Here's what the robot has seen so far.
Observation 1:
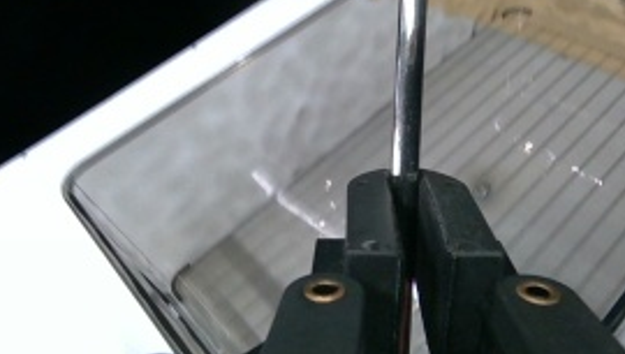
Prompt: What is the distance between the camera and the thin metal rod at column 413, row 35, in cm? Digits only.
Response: 10

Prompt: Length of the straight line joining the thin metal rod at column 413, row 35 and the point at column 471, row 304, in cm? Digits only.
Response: 5

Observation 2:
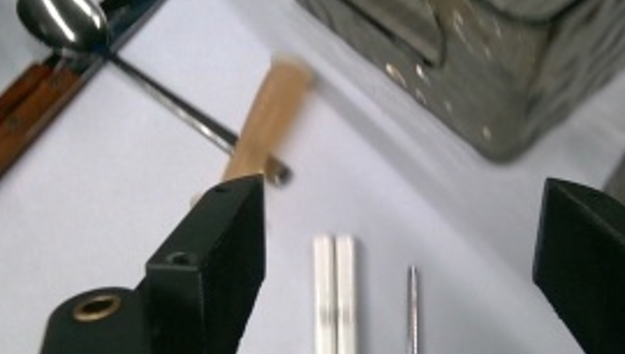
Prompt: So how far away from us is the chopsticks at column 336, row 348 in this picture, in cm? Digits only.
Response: 17

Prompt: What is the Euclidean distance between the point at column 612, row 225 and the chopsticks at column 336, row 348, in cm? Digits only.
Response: 12

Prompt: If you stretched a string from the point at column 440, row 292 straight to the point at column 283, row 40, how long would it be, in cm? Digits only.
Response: 15

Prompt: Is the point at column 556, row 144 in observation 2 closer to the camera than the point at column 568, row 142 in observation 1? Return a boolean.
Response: True

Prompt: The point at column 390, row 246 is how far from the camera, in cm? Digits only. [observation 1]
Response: 7

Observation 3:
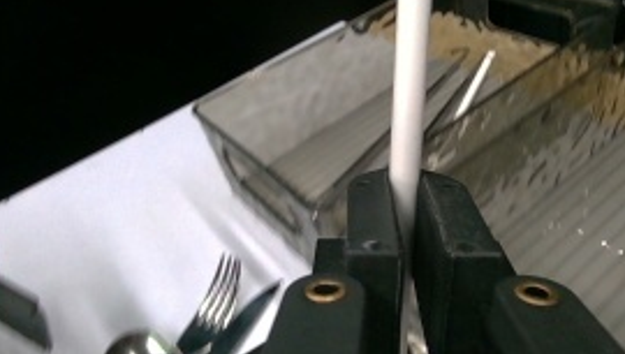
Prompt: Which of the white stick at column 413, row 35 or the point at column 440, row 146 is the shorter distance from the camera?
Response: white stick at column 413, row 35

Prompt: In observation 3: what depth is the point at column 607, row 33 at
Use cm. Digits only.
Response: 33

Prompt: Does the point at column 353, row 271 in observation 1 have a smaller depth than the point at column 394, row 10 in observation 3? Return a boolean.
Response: True

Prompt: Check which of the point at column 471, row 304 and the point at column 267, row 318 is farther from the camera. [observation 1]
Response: point at column 267, row 318

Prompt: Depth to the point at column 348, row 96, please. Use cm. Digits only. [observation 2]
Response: 23

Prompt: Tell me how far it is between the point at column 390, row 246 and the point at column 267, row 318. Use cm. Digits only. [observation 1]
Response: 15

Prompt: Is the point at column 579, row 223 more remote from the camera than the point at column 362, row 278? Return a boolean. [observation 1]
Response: True

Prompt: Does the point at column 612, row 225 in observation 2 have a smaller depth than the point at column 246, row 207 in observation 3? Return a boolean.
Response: True

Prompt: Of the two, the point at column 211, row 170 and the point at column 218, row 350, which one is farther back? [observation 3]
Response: point at column 211, row 170

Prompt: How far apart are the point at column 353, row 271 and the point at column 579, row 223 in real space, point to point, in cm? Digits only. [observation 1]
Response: 17

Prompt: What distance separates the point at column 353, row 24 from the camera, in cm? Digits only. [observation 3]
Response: 39

